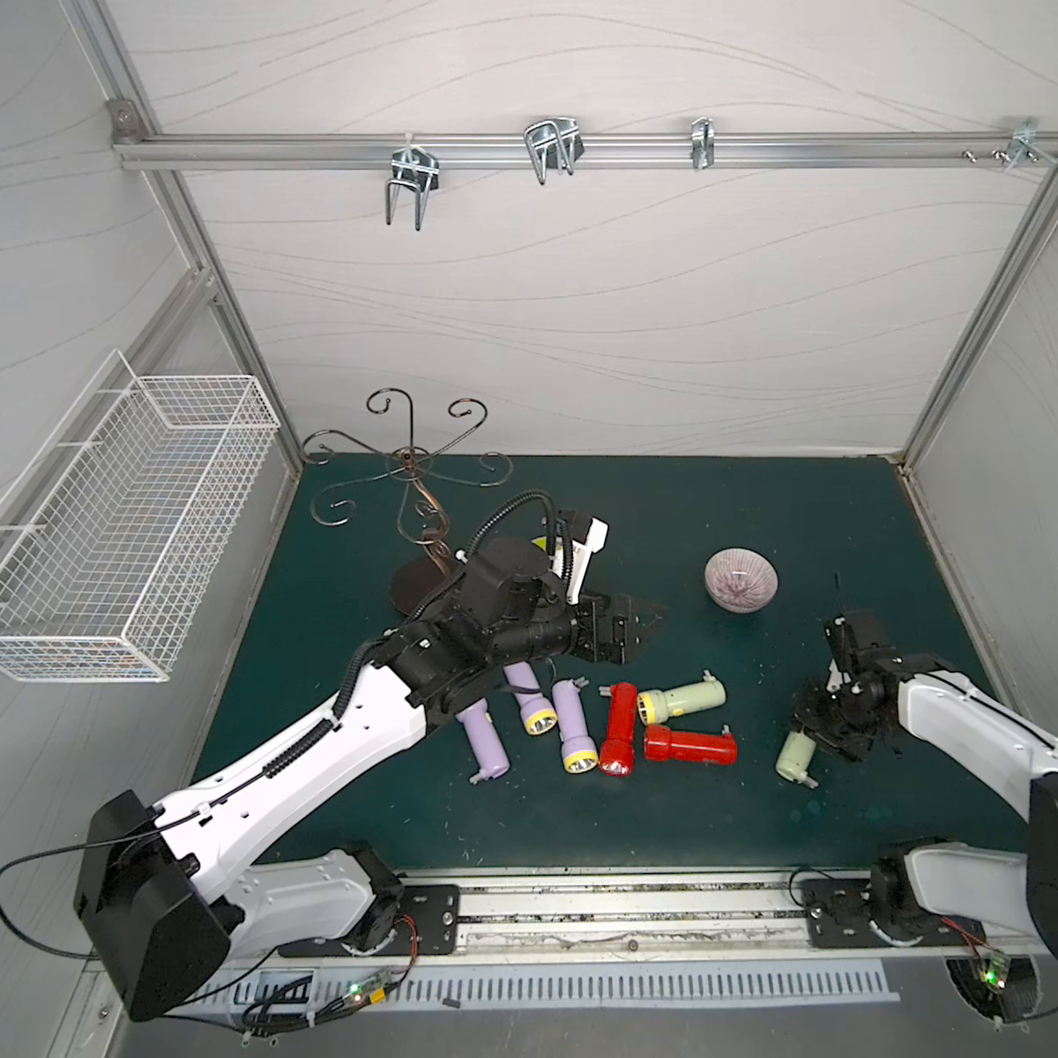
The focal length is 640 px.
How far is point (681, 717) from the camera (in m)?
0.89
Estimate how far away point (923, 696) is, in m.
0.60
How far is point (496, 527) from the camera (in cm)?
54.4
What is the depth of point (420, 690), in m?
0.51
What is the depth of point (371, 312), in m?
1.03
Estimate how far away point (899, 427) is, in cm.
122.6
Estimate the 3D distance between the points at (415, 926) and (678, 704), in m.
0.42
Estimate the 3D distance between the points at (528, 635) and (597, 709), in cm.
35.6
